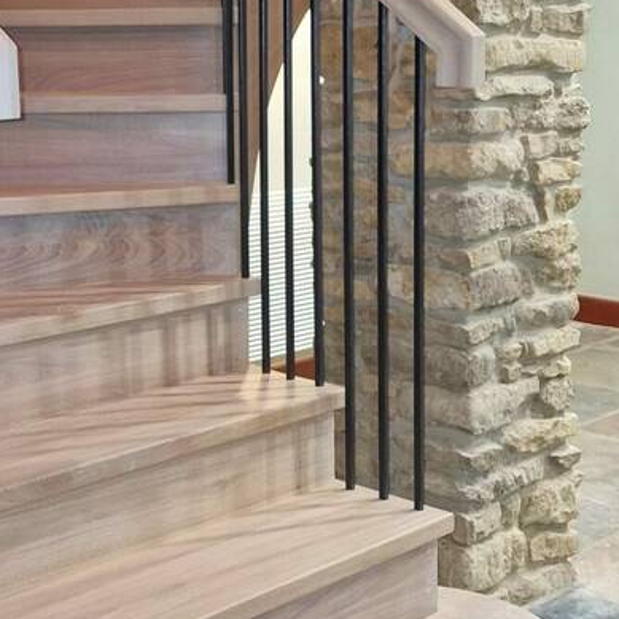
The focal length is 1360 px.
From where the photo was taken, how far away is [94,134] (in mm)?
2818

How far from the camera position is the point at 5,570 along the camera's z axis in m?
2.09

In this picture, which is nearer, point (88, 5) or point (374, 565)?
point (374, 565)

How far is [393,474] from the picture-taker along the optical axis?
319 centimetres

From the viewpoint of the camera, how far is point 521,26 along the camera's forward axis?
117 inches

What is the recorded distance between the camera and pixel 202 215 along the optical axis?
280cm

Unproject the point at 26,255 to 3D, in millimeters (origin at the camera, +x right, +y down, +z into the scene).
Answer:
(-545, -103, 2581)

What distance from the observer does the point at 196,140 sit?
9.52 feet

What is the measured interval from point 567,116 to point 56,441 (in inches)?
59.1

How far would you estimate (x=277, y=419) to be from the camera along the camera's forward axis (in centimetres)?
248

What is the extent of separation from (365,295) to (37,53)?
3.06 feet

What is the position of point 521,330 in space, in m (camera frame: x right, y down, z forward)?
(0.47, 0.04, 3.14)

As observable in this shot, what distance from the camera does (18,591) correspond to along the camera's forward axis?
210cm

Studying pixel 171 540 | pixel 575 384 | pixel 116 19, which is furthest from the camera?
pixel 575 384

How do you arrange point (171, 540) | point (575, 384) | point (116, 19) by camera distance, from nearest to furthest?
point (171, 540)
point (116, 19)
point (575, 384)

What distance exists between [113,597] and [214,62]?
1345 millimetres

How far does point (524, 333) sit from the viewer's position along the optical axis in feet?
10.3

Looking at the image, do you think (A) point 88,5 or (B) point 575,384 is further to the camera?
(B) point 575,384

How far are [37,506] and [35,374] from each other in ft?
1.09

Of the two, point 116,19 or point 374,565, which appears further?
point 116,19

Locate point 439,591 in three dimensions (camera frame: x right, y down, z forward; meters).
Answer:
(0.23, 0.51, 2.59)

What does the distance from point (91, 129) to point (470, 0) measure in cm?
83

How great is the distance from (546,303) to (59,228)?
1172 mm
